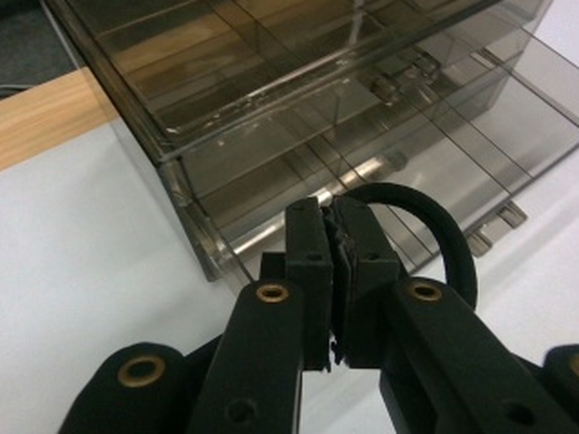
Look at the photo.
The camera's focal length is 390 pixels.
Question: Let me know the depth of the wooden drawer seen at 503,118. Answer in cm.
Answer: no wooden drawer visible

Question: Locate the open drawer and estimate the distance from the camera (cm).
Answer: 484,163, 26 centimeters

